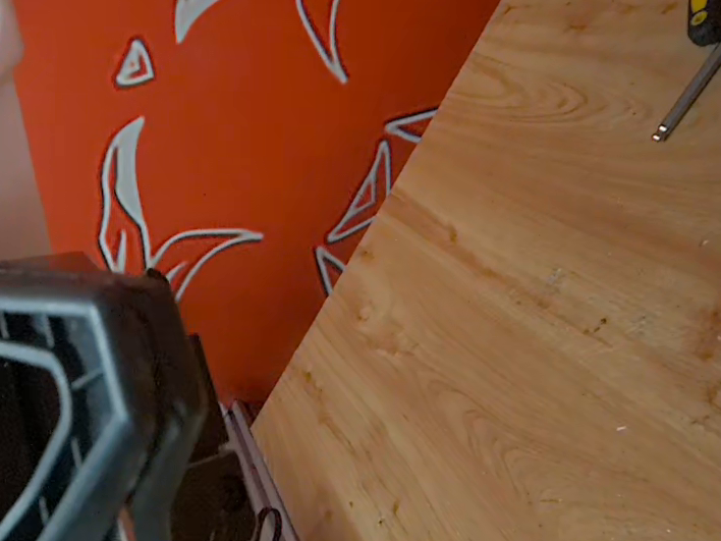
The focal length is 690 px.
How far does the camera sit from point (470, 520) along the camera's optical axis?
0.460m

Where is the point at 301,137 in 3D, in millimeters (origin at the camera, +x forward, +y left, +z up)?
(683, 62, 123)

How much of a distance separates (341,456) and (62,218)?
0.325m

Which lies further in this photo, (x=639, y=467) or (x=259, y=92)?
(x=259, y=92)

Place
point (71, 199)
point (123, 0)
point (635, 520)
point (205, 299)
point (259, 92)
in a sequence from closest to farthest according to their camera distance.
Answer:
point (635, 520)
point (123, 0)
point (71, 199)
point (259, 92)
point (205, 299)

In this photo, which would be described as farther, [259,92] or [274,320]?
[274,320]

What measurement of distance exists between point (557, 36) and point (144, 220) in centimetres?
37.6

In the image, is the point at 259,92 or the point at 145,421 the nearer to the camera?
the point at 145,421

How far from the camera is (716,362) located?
393 millimetres

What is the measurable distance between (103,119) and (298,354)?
28.5 centimetres

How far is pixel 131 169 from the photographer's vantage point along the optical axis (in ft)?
2.042

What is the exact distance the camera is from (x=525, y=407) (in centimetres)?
46.4

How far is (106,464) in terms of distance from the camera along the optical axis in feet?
0.230

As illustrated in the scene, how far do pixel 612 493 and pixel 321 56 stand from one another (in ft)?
1.401

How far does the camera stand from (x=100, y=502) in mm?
75

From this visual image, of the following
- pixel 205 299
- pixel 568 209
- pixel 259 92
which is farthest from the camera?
pixel 205 299

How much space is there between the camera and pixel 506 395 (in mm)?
479

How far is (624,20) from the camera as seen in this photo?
531 millimetres

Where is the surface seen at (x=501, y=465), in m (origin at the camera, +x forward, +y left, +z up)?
(0.460, -0.078, -0.111)

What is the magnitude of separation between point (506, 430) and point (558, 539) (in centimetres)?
7.0

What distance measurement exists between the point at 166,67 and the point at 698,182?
41.0 cm

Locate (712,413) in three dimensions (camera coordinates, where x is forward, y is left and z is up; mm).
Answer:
(385, -156, -62)

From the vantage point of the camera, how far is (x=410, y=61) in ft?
2.304
